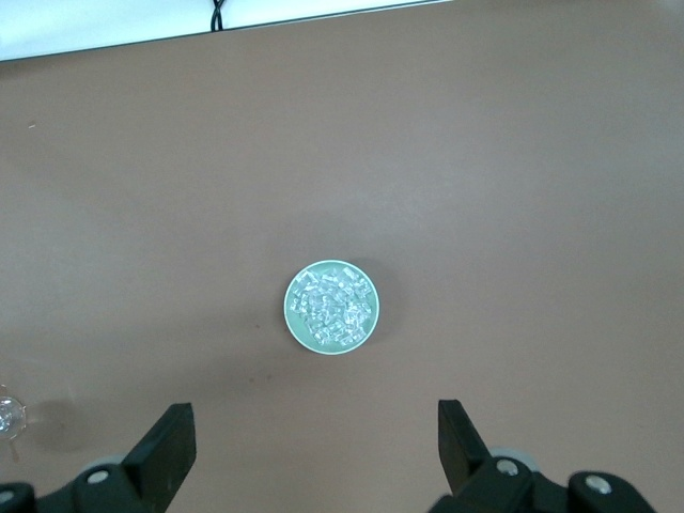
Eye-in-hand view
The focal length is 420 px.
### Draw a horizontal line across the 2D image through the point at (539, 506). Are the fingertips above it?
yes

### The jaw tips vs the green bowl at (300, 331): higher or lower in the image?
lower

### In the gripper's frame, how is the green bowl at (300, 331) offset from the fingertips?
4.8 cm left, then 9.6 cm down, then 42.6 cm forward

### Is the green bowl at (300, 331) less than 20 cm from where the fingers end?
no

